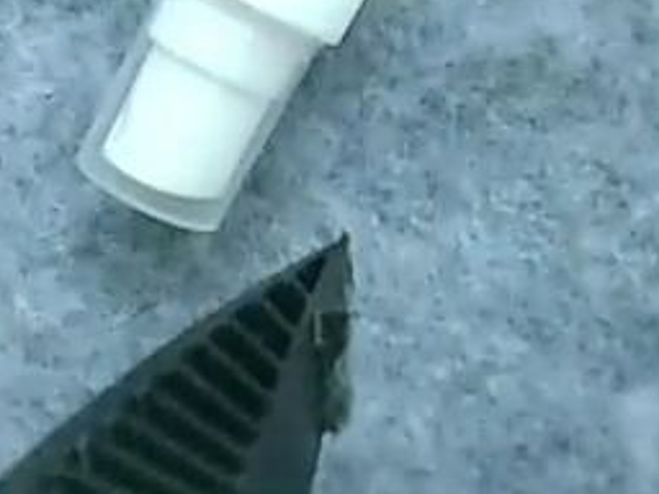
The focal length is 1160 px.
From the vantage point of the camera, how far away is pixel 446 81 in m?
0.132

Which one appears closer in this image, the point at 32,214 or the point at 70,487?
the point at 70,487

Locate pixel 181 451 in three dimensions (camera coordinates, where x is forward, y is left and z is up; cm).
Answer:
(9.8, 1.2, -1.6)

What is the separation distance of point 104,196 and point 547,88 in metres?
0.054

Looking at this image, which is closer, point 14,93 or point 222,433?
point 222,433

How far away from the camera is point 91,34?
14.0cm

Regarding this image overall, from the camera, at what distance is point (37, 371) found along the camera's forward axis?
14.4cm

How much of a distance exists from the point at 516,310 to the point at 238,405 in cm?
4.0

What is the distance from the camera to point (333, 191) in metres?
0.135

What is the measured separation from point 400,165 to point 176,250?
2.9 centimetres

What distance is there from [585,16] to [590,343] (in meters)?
0.037

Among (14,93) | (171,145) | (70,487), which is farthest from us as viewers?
(14,93)

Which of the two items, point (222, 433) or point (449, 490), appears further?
point (449, 490)

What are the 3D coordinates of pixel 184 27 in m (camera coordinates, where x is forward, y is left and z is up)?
(0.118, 0.015, 0.023)

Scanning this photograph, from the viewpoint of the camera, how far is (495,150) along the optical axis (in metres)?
0.131

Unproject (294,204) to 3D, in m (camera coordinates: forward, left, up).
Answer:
(0.136, 0.004, 0.005)

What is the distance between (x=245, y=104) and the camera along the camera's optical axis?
0.120 meters

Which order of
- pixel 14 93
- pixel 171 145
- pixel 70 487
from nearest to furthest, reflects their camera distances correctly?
pixel 70 487, pixel 171 145, pixel 14 93

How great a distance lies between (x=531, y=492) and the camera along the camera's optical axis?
0.438 ft

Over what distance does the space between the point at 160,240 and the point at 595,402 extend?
5.4 centimetres

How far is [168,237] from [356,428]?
0.103 feet

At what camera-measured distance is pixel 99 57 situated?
0.140m

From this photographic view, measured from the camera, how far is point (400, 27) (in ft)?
0.434
